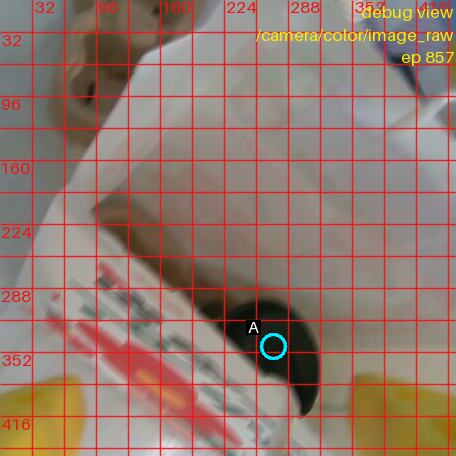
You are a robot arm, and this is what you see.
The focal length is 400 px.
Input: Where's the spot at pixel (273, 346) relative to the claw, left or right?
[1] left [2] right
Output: [2]
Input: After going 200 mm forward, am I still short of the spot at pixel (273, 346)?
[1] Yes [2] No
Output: [2]
